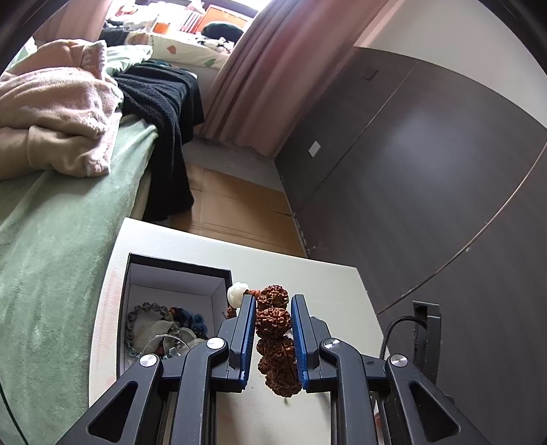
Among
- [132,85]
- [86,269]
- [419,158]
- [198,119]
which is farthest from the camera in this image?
[198,119]

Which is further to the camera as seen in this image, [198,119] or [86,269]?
[198,119]

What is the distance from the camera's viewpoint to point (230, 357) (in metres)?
0.07

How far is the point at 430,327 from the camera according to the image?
0.506 ft

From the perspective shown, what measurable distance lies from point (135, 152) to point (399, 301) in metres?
0.86

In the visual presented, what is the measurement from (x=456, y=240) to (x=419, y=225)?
0.518ft

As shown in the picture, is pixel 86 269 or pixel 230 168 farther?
pixel 230 168

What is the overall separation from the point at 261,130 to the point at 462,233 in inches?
55.37

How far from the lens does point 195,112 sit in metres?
0.98

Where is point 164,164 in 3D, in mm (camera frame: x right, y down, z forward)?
(-328, -182, 603)

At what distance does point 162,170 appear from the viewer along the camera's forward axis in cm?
61.5

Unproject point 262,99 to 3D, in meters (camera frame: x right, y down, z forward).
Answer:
(-0.070, -0.837, 1.348)

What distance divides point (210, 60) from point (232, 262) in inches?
58.43

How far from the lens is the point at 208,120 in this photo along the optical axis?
1360 millimetres

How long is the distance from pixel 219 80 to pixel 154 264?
4.526 feet

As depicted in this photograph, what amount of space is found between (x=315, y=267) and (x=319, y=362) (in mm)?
319

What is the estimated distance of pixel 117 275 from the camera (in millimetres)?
197

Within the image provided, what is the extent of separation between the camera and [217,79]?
3.807 ft

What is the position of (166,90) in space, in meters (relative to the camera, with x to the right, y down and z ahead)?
(-0.394, -0.507, 0.660)

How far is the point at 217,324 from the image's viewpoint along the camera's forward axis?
21.1 centimetres

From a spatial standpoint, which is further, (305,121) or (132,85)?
(305,121)

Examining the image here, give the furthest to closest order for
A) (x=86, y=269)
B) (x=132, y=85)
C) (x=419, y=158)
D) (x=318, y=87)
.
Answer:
(x=318, y=87), (x=419, y=158), (x=132, y=85), (x=86, y=269)

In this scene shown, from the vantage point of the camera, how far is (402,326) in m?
0.60
